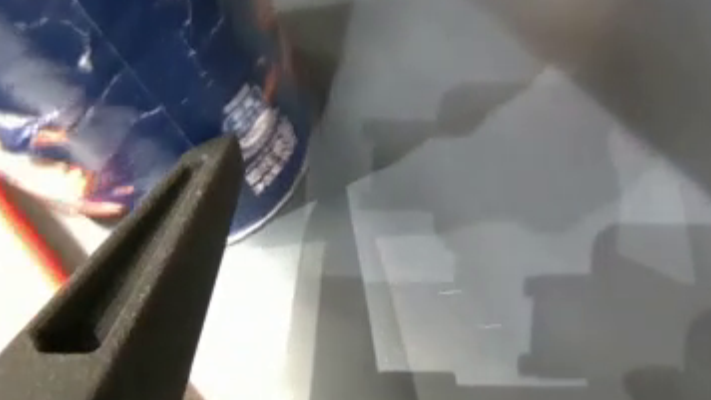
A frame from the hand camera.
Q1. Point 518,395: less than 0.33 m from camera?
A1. yep

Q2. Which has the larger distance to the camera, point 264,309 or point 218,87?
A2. Looks like point 264,309.

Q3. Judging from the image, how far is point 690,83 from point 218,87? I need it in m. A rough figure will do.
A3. Looks like 0.14 m.

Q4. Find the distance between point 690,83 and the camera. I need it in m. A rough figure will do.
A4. 0.18 m from the camera.

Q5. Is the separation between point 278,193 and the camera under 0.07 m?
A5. nope

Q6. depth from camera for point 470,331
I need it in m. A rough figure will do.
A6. Close to 0.16 m.

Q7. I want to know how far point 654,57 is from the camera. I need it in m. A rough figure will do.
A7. Close to 0.18 m.

